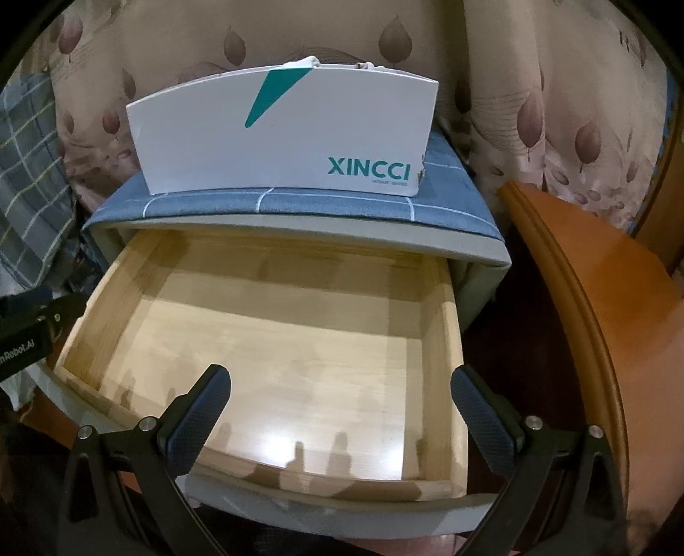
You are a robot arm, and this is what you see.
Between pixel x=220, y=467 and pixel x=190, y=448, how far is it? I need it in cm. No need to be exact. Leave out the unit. 10
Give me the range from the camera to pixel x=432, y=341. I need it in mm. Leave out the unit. 256
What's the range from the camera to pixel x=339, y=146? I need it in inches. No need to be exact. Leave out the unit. 8
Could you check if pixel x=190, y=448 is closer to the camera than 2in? no
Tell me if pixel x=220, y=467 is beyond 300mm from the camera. no
